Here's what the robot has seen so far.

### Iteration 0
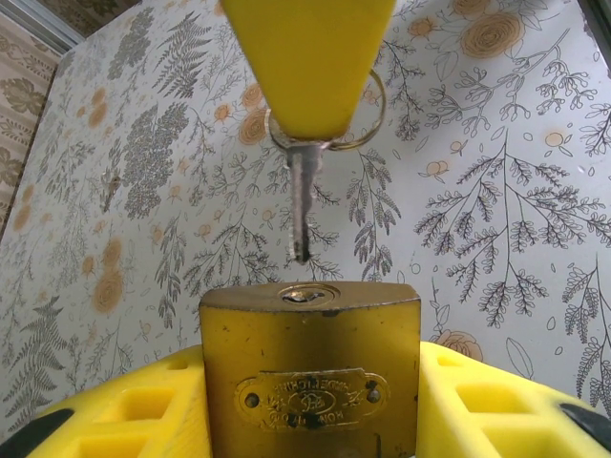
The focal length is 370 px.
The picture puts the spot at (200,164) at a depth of 36.8 centimeters.
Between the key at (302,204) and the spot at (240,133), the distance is 29.3 centimeters.
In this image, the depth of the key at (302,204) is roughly 8.2 centimeters.
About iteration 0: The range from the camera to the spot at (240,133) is 35.5 centimeters.

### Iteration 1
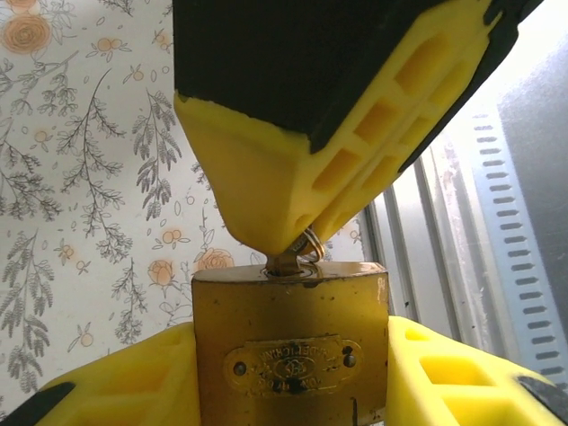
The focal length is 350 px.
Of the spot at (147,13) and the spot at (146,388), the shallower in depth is the spot at (146,388).
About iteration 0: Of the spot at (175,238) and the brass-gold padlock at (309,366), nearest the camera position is the brass-gold padlock at (309,366).

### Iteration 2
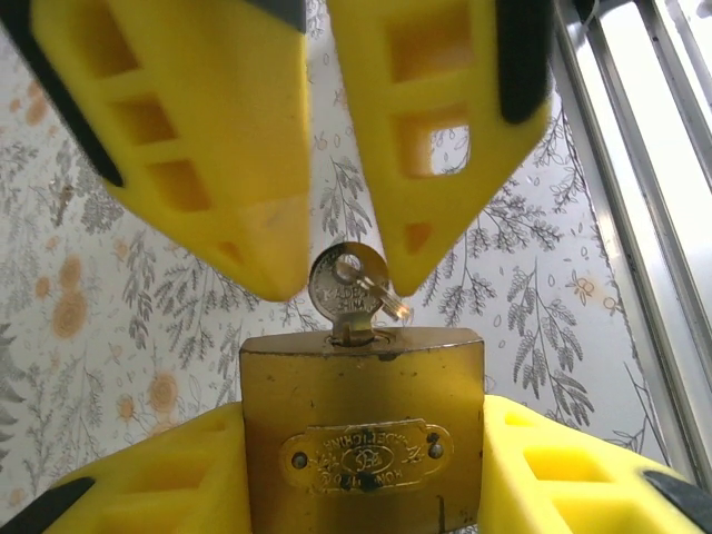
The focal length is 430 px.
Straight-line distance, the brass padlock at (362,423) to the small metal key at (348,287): 2.5 centimeters.

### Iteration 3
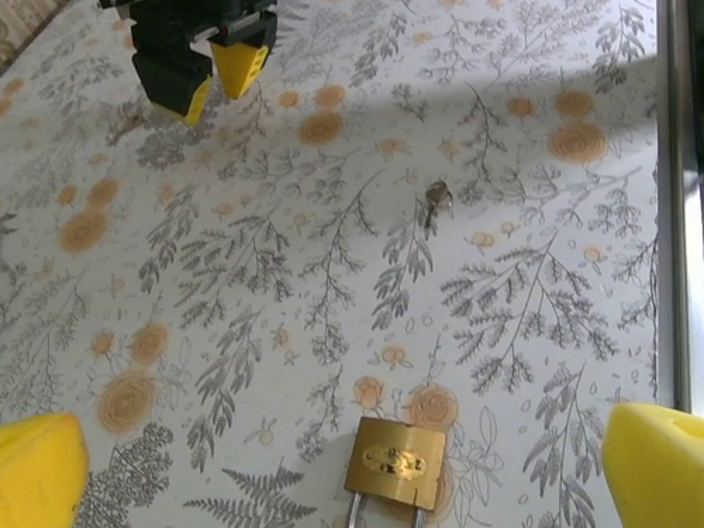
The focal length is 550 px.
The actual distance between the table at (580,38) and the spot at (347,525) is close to 41.3 centimeters.
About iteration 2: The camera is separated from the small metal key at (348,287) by 8.5 centimeters.
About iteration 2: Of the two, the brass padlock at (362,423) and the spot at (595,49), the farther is the spot at (595,49).
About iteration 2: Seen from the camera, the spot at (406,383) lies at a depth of 7.8 centimeters.
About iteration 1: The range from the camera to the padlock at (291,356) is 7.8 centimeters.
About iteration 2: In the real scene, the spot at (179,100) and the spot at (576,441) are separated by 8.3 centimeters, point to point.
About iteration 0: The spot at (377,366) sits 7.7 centimeters from the camera.
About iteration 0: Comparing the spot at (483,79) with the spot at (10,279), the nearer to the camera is the spot at (483,79).
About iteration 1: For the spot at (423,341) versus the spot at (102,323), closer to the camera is the spot at (423,341).
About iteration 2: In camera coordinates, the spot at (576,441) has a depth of 7.0 centimeters.
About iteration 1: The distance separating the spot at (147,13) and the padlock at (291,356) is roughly 33.3 centimeters.
